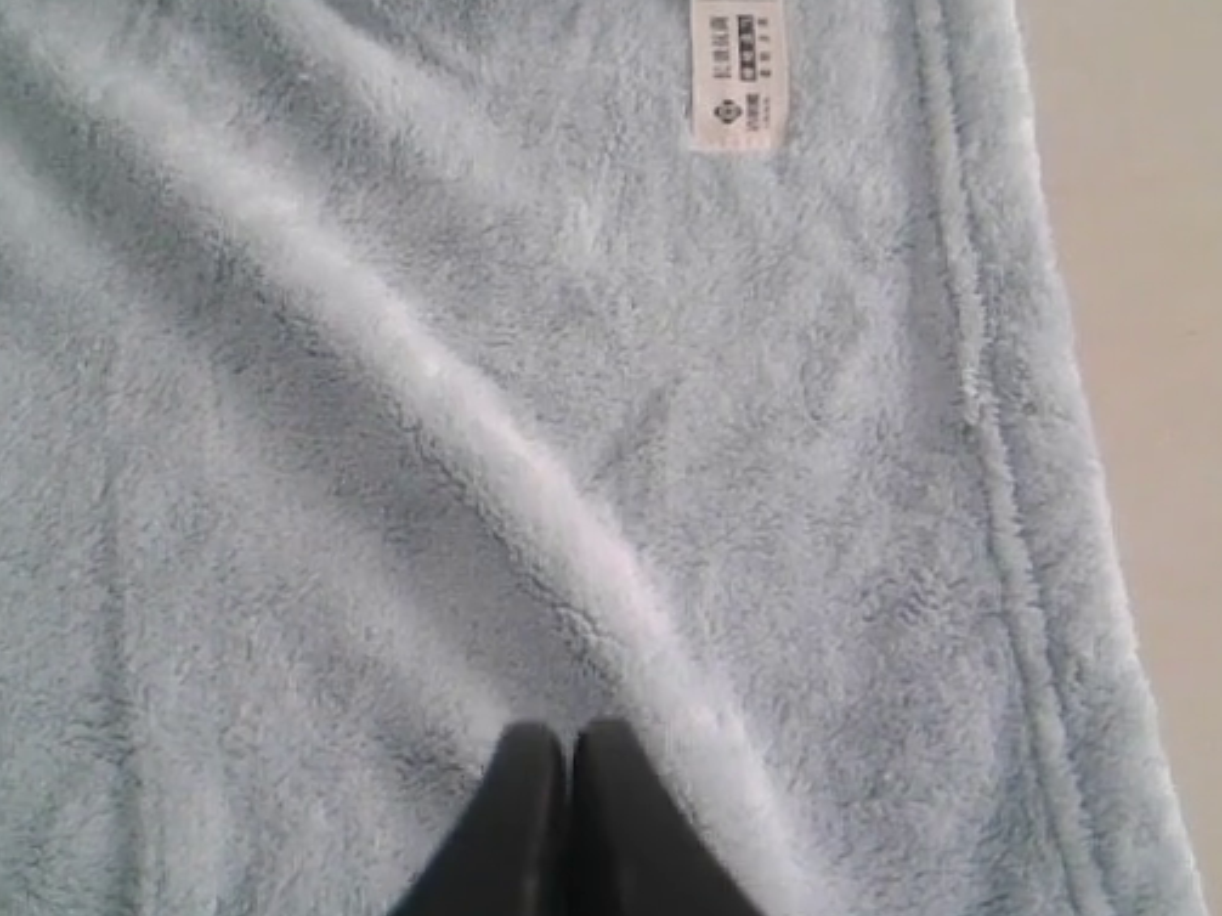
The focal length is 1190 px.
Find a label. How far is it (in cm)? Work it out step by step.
Location: (739, 6)
Opposite edges: (693, 56), (786, 54)
Apparent size = sqrt((786 - 693)**2 + (56 - 54)**2) = 93 px
True size ~ 2.0 cm
Depth = focal length * true size / apparent size = 1190 * 2.0 / 93 = 25.6 cm
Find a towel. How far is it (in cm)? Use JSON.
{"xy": [324, 394], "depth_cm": 24.4}
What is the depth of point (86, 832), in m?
0.221
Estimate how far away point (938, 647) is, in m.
0.226
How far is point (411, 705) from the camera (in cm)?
22.6
